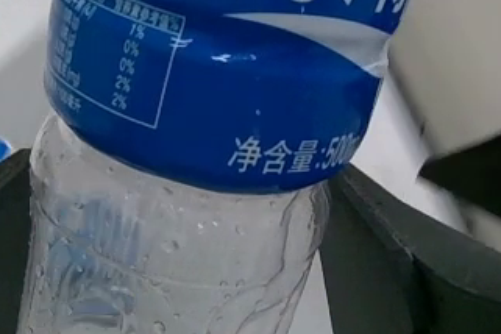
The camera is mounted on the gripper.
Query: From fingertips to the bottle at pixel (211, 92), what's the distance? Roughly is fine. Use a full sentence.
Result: The bottle at pixel (211, 92) lies roughly 6 centimeters from the fingertips.
